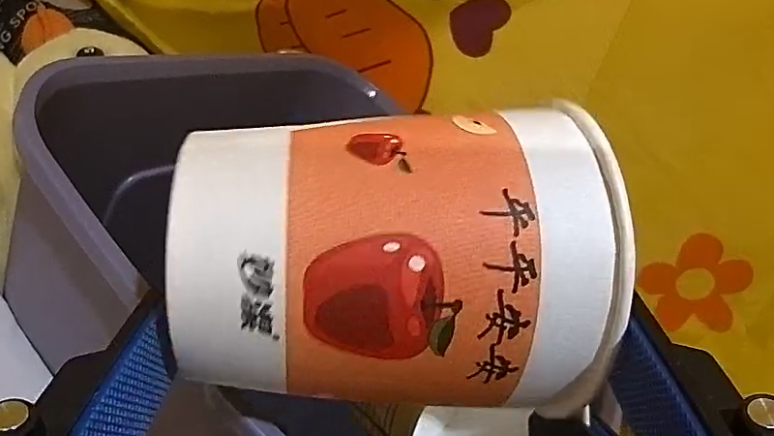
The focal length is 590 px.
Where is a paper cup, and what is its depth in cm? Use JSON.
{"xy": [441, 261], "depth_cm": 9.6}
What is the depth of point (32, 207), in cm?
15.9
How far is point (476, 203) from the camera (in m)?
0.100
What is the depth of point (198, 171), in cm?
10.5
